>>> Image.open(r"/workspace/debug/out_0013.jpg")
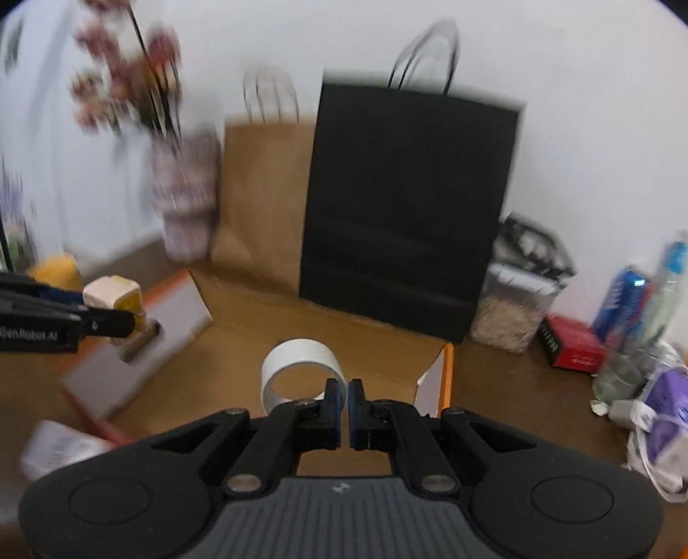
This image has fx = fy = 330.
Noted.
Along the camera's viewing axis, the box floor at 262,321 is 0.392 meters out.
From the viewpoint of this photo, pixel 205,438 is 0.073 meters away.
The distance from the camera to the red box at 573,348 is 0.385 meters.
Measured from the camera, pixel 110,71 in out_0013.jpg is 0.331 meters away.
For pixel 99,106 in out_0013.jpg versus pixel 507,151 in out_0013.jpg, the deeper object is pixel 99,106 in out_0013.jpg.
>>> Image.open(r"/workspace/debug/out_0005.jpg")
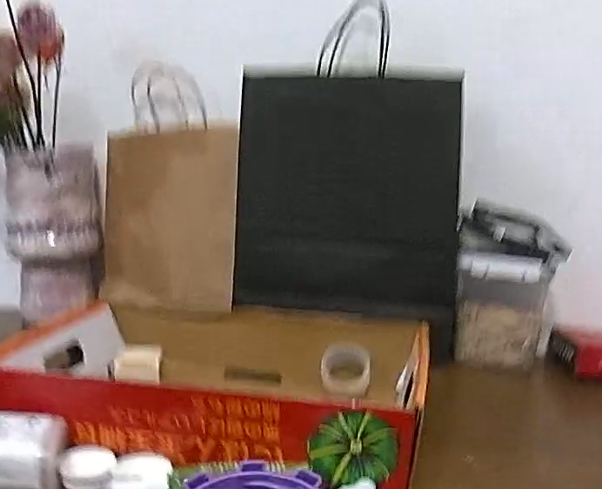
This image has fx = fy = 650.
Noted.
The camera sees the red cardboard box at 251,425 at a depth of 0.405 meters.
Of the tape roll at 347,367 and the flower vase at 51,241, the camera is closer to the tape roll.
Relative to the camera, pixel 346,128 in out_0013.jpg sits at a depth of 0.385 meters.
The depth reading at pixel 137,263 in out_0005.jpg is 0.841 meters.
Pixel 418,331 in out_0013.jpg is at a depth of 0.456 meters.
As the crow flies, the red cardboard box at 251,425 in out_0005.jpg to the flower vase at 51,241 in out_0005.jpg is 0.517 meters.
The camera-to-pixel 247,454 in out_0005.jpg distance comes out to 0.409 meters.
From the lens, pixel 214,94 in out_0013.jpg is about 0.527 meters away.
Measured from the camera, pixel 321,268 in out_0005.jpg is 0.733 meters away.
